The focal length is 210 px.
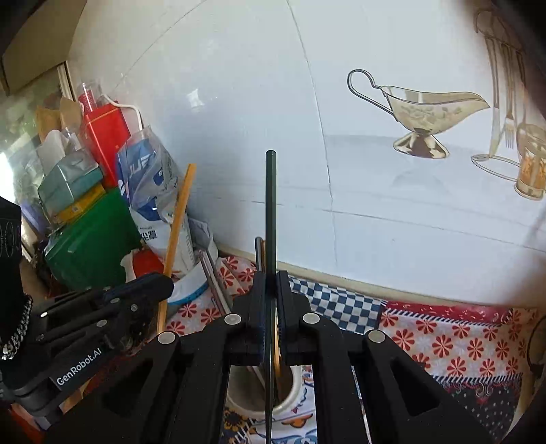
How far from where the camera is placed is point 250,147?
0.817ft

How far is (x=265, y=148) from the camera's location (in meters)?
0.239

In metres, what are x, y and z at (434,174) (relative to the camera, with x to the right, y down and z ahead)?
(0.158, -0.048, 0.148)

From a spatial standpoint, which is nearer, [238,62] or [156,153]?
[238,62]

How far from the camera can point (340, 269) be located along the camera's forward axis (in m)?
0.307

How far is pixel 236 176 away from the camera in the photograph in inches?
11.71

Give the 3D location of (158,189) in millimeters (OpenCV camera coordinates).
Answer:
(-152, -51, 267)

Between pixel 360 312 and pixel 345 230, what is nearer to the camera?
pixel 345 230

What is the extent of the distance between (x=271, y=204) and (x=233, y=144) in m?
0.173

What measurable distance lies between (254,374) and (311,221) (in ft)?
0.699

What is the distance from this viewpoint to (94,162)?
34.8 cm

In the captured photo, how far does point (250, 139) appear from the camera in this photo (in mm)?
241

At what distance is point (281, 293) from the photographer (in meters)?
0.097

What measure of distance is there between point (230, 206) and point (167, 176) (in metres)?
0.117

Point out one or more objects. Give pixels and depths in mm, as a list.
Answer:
- cup (249,392): 198 mm
- dark green chopstick (270,205): 121 mm

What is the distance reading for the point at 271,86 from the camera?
181 mm

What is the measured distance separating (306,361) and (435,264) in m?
0.240

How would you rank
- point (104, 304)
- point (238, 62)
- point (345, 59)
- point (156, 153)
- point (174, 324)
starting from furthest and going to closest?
point (174, 324) → point (156, 153) → point (238, 62) → point (345, 59) → point (104, 304)
